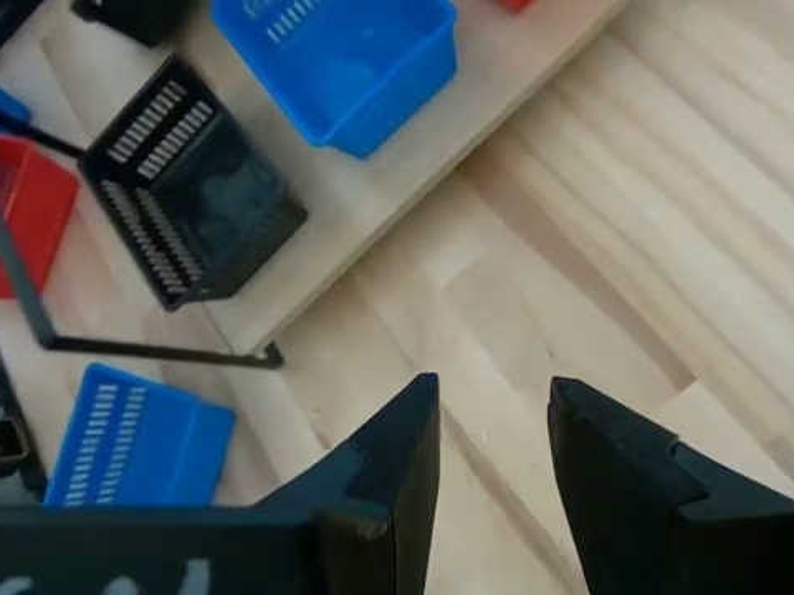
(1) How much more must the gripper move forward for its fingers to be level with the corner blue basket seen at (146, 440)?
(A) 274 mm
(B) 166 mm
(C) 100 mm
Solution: A
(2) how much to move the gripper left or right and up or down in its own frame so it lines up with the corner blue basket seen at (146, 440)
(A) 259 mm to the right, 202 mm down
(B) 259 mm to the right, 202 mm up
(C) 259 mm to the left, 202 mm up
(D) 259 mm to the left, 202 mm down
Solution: D
